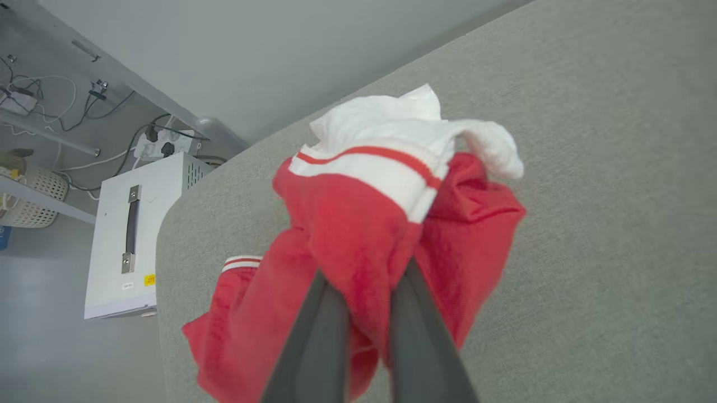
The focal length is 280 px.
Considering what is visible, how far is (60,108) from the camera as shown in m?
1.147

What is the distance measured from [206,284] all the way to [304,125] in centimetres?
21.4

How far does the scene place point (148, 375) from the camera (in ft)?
2.182

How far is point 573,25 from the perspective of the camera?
276 mm

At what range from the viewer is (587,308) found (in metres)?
0.193

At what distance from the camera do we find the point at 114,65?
1.265ft

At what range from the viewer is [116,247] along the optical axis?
0.583 metres

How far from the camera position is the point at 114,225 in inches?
23.84

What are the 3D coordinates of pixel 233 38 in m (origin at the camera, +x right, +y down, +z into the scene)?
(-0.191, -0.238, 0.414)

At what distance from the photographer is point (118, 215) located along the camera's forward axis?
613mm

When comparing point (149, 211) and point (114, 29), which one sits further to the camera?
point (149, 211)

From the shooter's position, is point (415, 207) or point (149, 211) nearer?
point (415, 207)

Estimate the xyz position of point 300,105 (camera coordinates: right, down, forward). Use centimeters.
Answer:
(-12.2, -18.7, 58.4)

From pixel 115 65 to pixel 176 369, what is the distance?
0.425m

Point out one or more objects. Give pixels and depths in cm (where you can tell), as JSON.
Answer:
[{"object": "garment", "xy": [347, 223]}, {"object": "white cabinet", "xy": [112, 246], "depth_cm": 58.7}]

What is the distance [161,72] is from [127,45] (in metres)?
0.057

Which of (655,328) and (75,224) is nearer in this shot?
(655,328)

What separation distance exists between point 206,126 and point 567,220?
0.596m
